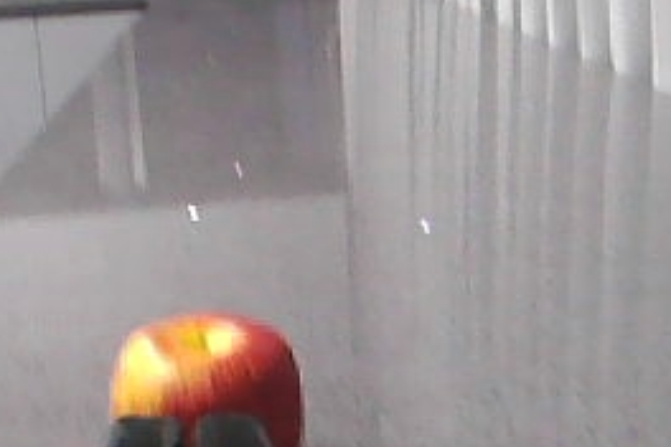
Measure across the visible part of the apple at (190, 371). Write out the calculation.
Real size ~ 7.0 cm
Endpoints: (118, 355), (304, 397)
Size in pixels = sqrt((304 - 118)**2 + (397 - 355)**2) = 191 px
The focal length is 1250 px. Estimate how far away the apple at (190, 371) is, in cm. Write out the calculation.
Depth = focal length * real size / size in pixels = 1250 * 7.0 / 191 = 45.8 cm
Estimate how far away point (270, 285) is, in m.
0.74
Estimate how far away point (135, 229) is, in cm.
89.7
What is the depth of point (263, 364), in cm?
44.4
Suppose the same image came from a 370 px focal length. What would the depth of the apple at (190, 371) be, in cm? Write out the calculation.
Depth = focal length * real size / size in pixels = 370 * 7.0 / 191 = 13.6 cm
